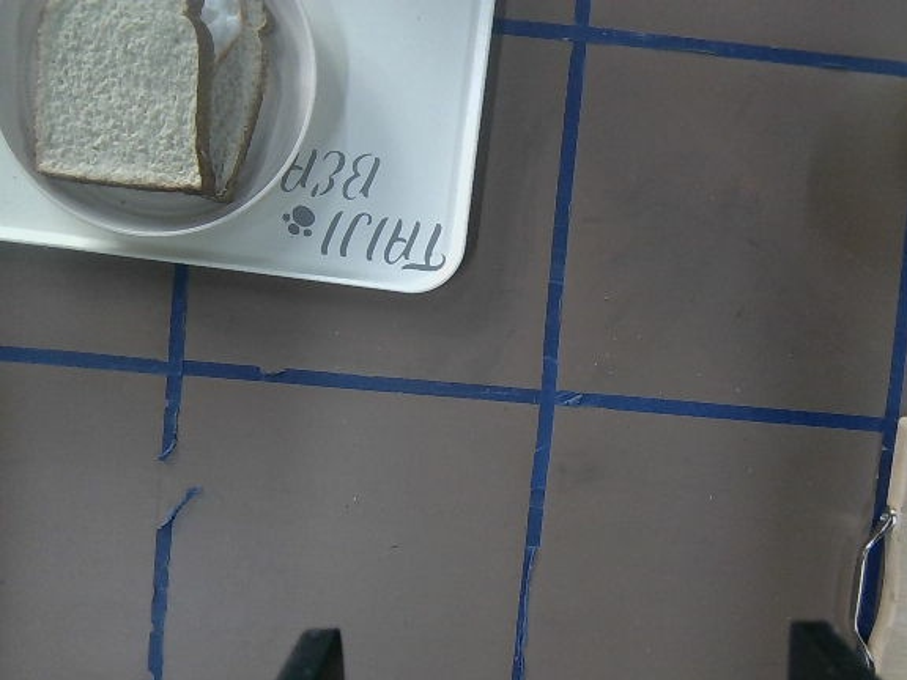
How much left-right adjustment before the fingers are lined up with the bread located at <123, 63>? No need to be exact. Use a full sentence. The arm's lateral step to align the jaws with the bread located at <123, 63> is 9 in left.
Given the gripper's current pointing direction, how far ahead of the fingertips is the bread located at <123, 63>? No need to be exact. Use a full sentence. Only counting the approach direction, the bread located at <123, 63> is forward of the fingertip plane by 12 in.
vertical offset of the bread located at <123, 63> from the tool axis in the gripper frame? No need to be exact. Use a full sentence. To line the gripper up with the bread located at <123, 63> in its own frame, it must move 8 in up.
